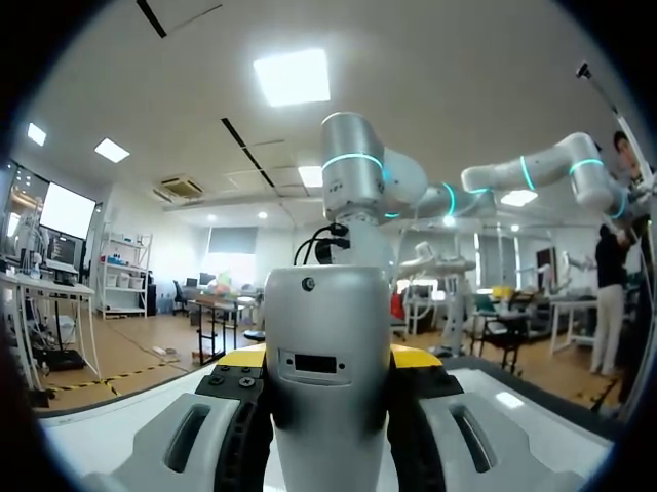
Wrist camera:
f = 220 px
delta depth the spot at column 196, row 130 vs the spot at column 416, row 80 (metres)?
0.56
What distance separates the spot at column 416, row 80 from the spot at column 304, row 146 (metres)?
1.55
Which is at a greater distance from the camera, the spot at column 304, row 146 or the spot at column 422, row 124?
spot at column 304, row 146
